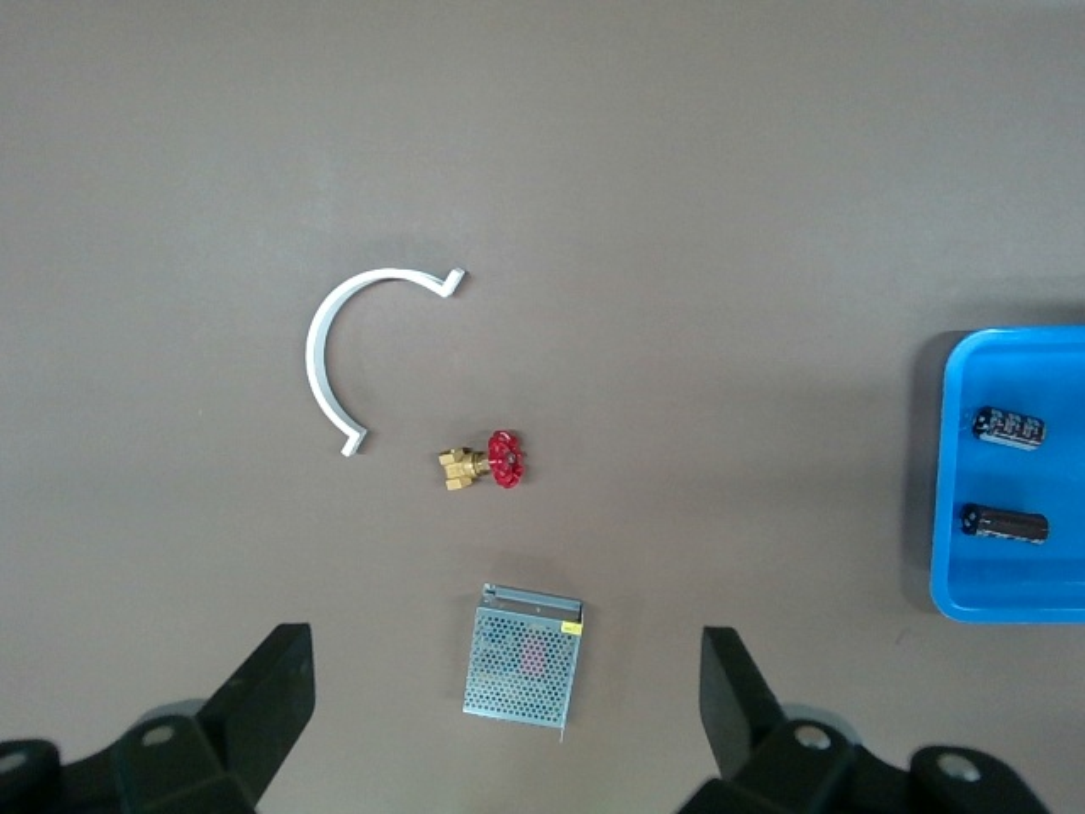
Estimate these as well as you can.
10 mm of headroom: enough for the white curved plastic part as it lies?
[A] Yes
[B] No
B

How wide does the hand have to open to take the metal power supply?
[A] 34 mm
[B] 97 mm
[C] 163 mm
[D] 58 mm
B

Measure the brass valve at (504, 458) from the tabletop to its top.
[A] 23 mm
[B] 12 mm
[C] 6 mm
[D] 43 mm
D

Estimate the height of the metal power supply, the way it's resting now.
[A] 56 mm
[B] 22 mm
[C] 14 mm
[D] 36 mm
D

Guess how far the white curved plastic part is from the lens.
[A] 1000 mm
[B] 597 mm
B

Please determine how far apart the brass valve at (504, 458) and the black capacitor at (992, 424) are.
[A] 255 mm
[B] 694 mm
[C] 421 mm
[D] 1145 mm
C

